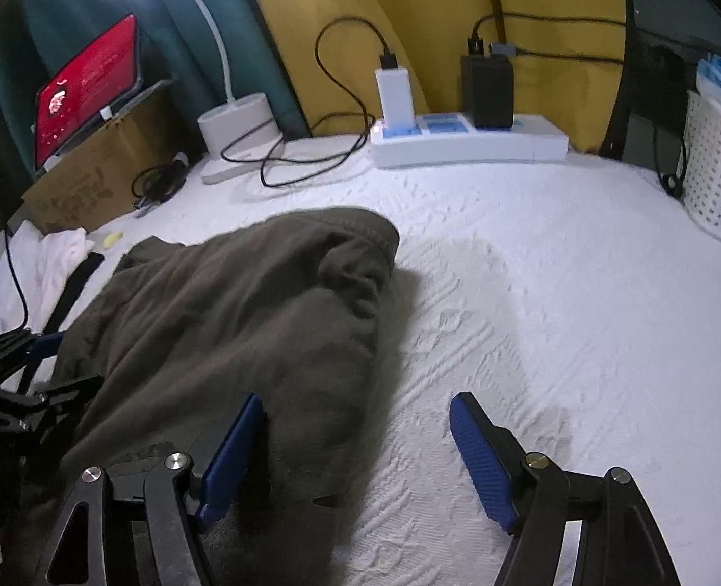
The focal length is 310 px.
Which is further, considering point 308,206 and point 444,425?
point 308,206

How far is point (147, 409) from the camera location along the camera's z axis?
0.11 metres

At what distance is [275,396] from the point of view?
108 mm

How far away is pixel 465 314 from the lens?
145 millimetres

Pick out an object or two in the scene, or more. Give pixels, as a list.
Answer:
- red screen (86, 90)

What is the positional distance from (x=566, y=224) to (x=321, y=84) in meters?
0.28

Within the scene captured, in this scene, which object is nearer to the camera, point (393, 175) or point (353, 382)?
point (353, 382)

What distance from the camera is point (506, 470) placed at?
6.5cm

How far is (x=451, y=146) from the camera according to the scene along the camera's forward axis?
0.774 feet

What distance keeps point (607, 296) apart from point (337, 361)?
0.15 metres

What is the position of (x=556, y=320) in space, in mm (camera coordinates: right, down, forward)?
(96, 12, 131)

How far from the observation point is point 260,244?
15.5cm

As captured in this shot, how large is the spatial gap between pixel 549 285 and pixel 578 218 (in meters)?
0.08

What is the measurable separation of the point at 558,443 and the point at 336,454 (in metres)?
0.09

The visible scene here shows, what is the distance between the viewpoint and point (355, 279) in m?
0.13

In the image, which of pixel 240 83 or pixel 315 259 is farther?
pixel 240 83

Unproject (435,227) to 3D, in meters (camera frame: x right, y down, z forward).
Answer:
(0.047, -0.042, 0.192)

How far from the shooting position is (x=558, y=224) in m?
0.18
